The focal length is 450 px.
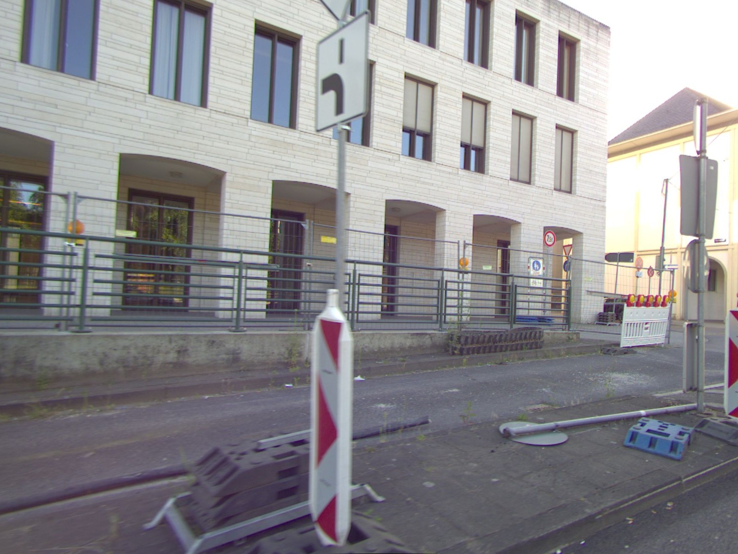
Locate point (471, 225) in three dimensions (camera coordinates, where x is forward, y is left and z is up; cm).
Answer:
(1950, -443, 214)

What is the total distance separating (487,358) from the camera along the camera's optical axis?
340 inches

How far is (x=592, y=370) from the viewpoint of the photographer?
7709 millimetres

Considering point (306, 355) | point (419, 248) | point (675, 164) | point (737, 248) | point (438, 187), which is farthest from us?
point (737, 248)

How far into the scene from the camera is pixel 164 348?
6.40 m

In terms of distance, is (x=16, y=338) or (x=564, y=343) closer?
(x=16, y=338)

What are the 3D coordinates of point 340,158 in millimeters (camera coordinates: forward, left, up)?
(2949, 183, 737)

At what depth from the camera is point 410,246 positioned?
59.5 feet

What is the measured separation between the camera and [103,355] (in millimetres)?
6054

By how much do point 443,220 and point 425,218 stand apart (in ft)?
9.33

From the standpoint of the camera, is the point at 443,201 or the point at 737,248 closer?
the point at 443,201

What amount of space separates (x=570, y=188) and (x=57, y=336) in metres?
18.3

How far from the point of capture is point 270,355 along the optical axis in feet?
23.5

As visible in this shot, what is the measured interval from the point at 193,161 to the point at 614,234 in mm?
29452

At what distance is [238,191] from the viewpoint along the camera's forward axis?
39.5 ft

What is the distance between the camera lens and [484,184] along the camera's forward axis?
16223mm

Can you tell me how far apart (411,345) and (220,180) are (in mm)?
6985

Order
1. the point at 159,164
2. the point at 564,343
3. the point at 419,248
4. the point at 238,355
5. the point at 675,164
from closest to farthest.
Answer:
1. the point at 675,164
2. the point at 238,355
3. the point at 564,343
4. the point at 159,164
5. the point at 419,248

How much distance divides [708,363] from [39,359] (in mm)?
11313

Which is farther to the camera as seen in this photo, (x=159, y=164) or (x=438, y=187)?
(x=438, y=187)

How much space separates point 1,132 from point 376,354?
965 centimetres

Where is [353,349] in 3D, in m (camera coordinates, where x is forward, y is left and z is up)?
(7.87, 0.26, -1.21)

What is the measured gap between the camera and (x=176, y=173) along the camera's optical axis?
13029 mm
